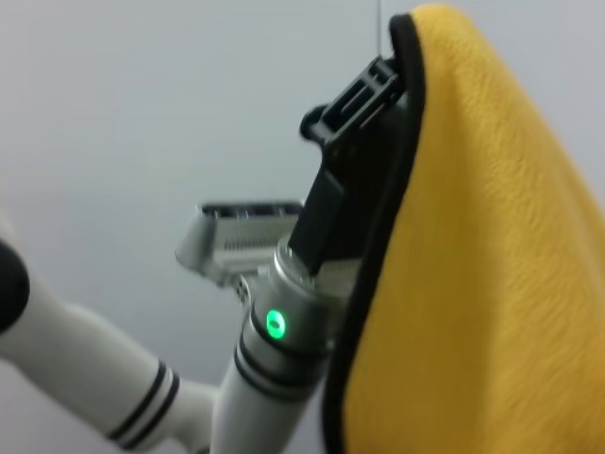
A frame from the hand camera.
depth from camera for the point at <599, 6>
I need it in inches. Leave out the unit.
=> 31
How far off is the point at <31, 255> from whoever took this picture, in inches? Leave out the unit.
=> 28
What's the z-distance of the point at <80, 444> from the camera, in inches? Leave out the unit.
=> 28
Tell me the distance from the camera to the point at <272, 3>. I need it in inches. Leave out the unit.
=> 29
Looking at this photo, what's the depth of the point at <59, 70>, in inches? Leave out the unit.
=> 28
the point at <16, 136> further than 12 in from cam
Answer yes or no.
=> yes
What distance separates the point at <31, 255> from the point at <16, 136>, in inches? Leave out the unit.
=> 4
